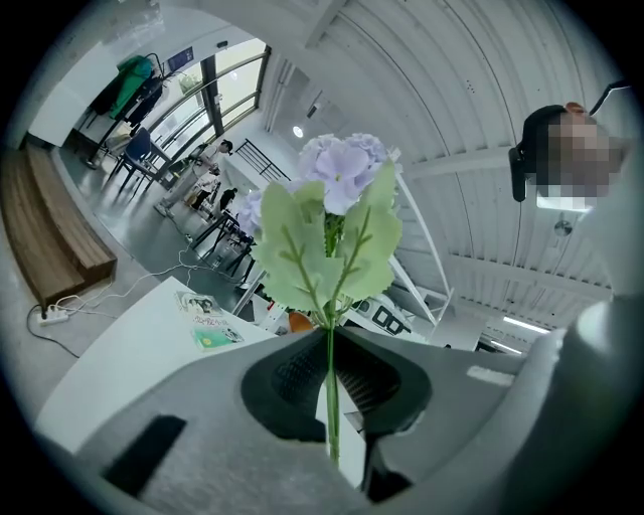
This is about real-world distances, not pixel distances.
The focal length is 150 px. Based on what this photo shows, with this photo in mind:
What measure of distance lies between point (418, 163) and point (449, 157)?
0.401m

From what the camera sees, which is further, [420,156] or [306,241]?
[420,156]

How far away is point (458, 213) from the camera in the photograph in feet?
5.552

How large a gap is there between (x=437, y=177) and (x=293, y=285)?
2.220 m

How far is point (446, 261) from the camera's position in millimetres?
2663

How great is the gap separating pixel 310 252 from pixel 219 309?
20.47 inches

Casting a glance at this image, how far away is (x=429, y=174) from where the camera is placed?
1.438 m

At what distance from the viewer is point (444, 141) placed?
43.79 inches

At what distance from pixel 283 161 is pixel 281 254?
6.529 meters

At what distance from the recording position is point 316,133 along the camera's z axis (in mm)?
4136

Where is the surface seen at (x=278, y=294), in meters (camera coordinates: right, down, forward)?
(-0.033, 0.026, 0.099)

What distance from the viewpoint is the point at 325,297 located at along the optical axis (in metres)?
0.099

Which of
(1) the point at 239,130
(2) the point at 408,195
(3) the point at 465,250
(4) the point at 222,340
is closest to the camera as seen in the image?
(4) the point at 222,340

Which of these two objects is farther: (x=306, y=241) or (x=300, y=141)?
(x=300, y=141)

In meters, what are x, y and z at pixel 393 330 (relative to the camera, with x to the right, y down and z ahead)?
(0.665, 0.734, 1.334)

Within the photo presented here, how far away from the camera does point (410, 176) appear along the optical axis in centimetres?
163.7

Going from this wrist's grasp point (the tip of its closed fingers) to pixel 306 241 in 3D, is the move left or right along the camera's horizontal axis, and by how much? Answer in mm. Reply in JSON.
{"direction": "left", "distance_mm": 20}

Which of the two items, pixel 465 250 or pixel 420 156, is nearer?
pixel 420 156

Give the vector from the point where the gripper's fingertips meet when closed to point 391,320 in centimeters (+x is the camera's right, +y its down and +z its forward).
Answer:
(60.1, 54.6, 117.6)

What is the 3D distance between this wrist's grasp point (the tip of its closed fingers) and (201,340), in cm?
37.3

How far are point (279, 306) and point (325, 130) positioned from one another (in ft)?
16.864

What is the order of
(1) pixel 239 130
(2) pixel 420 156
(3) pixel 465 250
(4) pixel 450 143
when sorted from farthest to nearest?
(1) pixel 239 130
(3) pixel 465 250
(2) pixel 420 156
(4) pixel 450 143

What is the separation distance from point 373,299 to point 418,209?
2.471 feet

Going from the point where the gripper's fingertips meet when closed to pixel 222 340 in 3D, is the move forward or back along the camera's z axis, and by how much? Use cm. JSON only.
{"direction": "forward", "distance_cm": 21.6}

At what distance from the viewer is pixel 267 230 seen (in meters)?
0.090

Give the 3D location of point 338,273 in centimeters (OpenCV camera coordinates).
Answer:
(0.8, 1.1, 9.7)

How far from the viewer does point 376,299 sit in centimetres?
112.5
